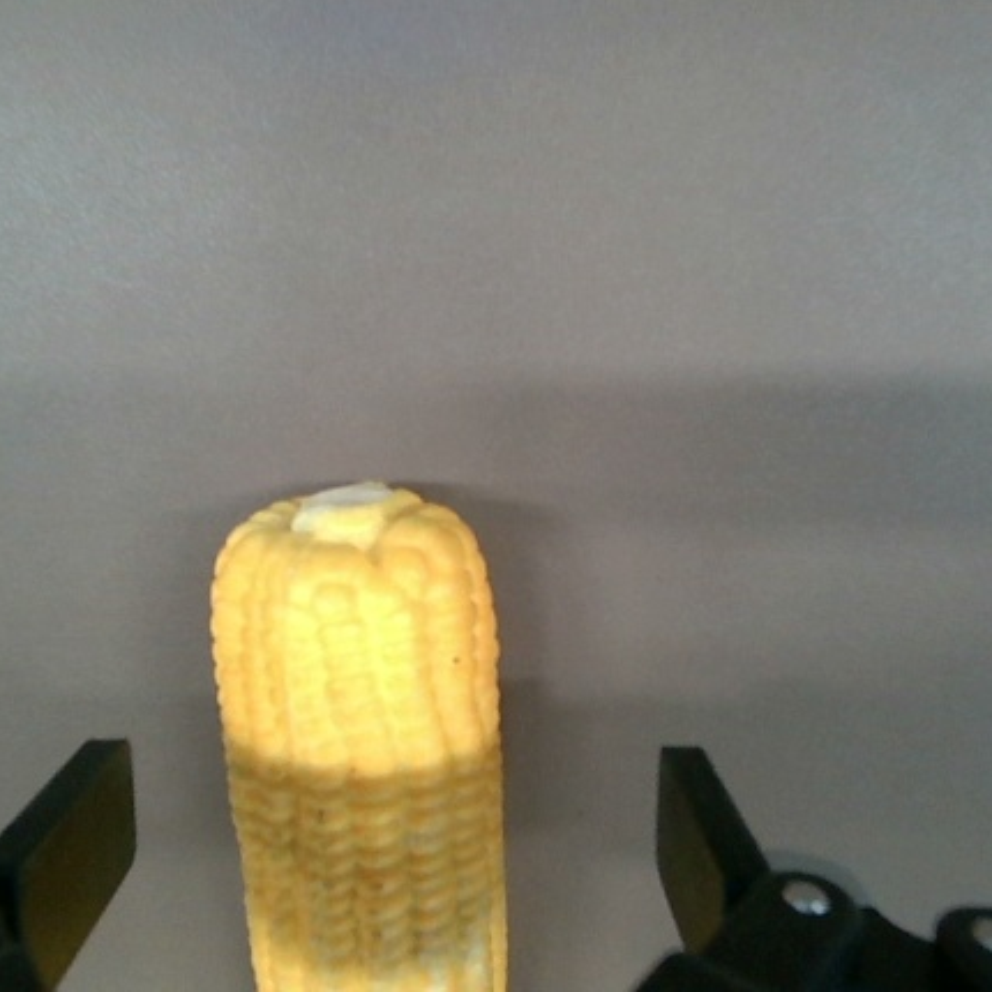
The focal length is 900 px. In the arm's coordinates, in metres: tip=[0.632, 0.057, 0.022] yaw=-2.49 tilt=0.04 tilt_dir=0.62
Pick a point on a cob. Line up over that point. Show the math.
Cob: at (358, 739)
Going straight down, the gripper lands at: (404, 766)
Offset right in the picture ≈ -0.005 m
Offset up in the picture ≈ 0.015 m
Picture right, in the arm's axes = (cos(yaw), sin(yaw)) = (cos(-2.49), sin(-2.49)) = (-0.795, -0.606)
Picture up, in the arm's axes = (-sin(yaw), cos(yaw)) = (0.606, -0.795)
Move = offset right × picture right + offset up × picture up = -0.005 × (-0.795, -0.606) + 0.015 × (0.606, -0.795) = (0.013, -0.009) m
New position = tip + move = (0.632, 0.057) + (0.013, -0.009) = (0.645, 0.048) m
Length of the move = √(0.013² + (-0.009)²) = 0.016 m
Lined up before moving (within 0.02 m)? 0.016 < 0.02, so yes
